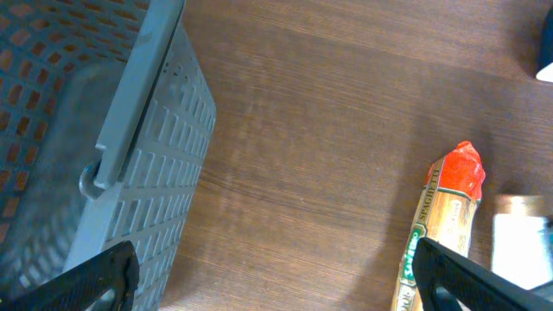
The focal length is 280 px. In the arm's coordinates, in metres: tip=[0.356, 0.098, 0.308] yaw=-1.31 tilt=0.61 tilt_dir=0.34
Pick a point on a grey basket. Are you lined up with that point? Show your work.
Grey basket: at (127, 122)
Going straight down, the gripper lands at: (288, 212)
Offset right in the image ≈ -0.078 m
Offset up in the image ≈ 0.057 m
Image right, in the arm's axes = (cos(yaw), sin(yaw)) = (cos(-1.31), sin(-1.31)) = (0.258, -0.966)
Image up, in the arm's axes = (-sin(yaw), cos(yaw)) = (0.966, 0.258)
Move = offset right × image right + offset up × image up = -0.078 × (0.258, -0.966) + 0.057 × (0.966, 0.258) = (0.035, 0.090) m
Target = tip + move = (0.356, 0.098) + (0.035, 0.090) = (0.391, 0.188) m
Distance to move = √(0.035² + 0.090²) = 0.097 m
Lined up (within 0.02 m)? 0.097 ≥ 0.02, so no
